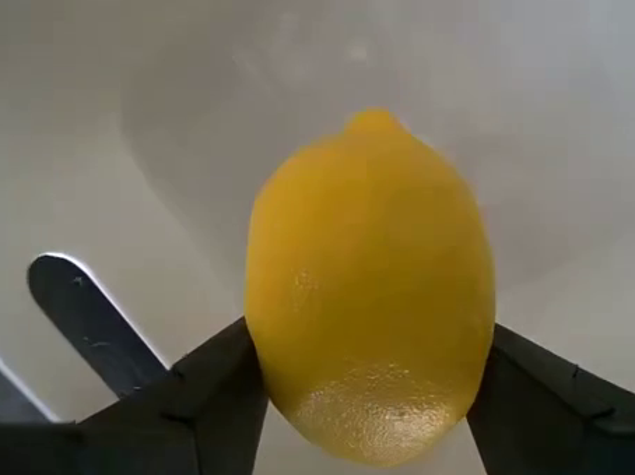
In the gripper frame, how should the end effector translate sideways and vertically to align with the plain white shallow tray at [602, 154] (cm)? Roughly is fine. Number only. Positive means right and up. [+8, +4]
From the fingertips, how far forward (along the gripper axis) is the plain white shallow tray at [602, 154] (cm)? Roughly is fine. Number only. 5
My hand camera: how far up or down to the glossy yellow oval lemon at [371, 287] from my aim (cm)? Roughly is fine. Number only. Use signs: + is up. +2
